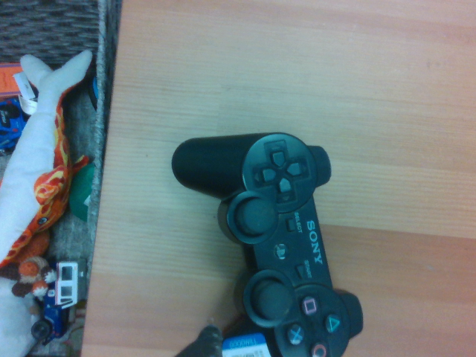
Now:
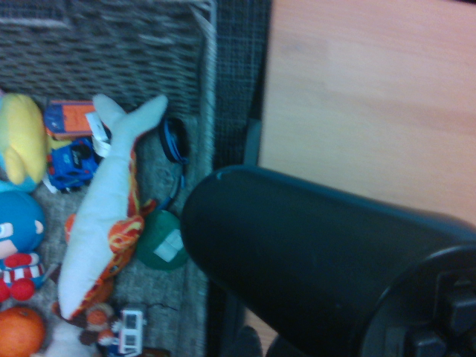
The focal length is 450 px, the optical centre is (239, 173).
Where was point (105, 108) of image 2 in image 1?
[31, 68]
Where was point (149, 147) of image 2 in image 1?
[82, 106]
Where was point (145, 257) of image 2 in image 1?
[79, 211]
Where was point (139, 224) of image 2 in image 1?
[62, 173]
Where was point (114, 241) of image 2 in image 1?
[39, 192]
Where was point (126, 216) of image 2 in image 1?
[52, 168]
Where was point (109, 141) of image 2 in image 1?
[36, 99]
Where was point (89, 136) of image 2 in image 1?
[17, 96]
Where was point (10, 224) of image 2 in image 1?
out of view
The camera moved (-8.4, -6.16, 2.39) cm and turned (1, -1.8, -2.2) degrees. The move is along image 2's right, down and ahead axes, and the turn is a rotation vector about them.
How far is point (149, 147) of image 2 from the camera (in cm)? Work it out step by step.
In image 1: (82, 106)
Lens distortion: small
With the camera's turn undone = (82, 106) rotated by (-1, 1.8, 2.2) degrees = (101, 109)
Parallax in x = 101 - 149 = -48 px
Pixels from centre = 101 - 239 = -138 px
Depth = (focal length × move right - pixels from centre × move ahead) / parallax = (450 × (-8.4) - (-138) × 2.39) / (-48) = (-3780 - (-329.82)) / (-48) = -3450.18 / (-48) = 71.9 cm
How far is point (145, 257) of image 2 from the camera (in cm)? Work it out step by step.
In image 1: (79, 211)
Lens distortion: small
With the camera's turn undone = (79, 211) rotated by (-1, 1.8, 2.2) degrees = (93, 213)
Parallax in x = 93 - 145 = -52 px
Pixels from centre = 93 - 239 = -146 px
Depth = (focal length × move right - pixels from centre × move ahead) / parallax = (450 × (-8.4) - (-146) × 2.39) / (-52) = (-3780 - (-348.94)) / (-52) = -3431.06 / (-52) = 66.0 cm
